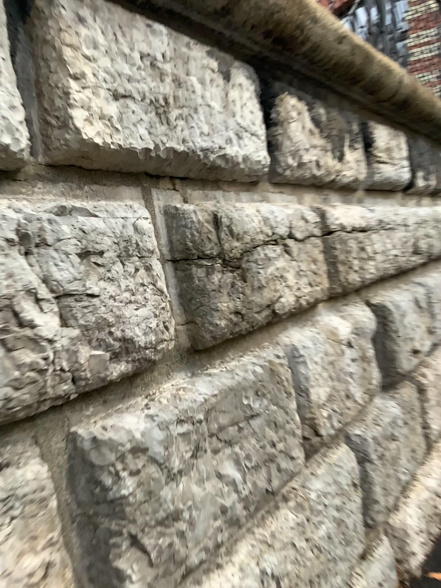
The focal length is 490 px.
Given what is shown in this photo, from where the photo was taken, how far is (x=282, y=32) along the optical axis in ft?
5.01

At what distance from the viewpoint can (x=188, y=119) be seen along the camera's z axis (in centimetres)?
118

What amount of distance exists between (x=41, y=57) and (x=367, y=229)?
152 centimetres

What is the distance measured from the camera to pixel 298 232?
1.59 metres

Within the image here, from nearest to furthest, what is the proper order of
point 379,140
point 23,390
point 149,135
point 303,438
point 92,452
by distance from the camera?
point 23,390
point 92,452
point 149,135
point 303,438
point 379,140

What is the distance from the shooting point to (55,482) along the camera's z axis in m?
0.85

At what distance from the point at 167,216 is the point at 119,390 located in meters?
0.42

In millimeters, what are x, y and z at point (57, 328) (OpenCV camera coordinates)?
(-268, 68, 812)

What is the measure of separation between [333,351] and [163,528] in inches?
35.7

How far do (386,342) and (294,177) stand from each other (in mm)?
994

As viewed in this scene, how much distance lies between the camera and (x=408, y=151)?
286 centimetres

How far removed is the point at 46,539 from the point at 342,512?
1109mm

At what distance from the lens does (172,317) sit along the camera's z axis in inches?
44.8

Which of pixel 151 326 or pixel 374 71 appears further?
pixel 374 71

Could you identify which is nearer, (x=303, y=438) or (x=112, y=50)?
(x=112, y=50)

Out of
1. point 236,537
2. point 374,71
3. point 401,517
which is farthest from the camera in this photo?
point 401,517

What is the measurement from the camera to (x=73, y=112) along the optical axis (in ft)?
3.02

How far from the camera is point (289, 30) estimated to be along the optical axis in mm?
1527

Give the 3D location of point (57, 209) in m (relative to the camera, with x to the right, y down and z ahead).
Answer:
(-0.29, -0.14, 0.87)

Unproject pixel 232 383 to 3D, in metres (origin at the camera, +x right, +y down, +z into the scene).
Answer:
(0.03, 0.23, 1.18)

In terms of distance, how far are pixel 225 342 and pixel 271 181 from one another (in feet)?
1.94

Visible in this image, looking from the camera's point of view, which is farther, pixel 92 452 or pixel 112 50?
pixel 112 50

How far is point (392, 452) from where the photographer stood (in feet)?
6.77
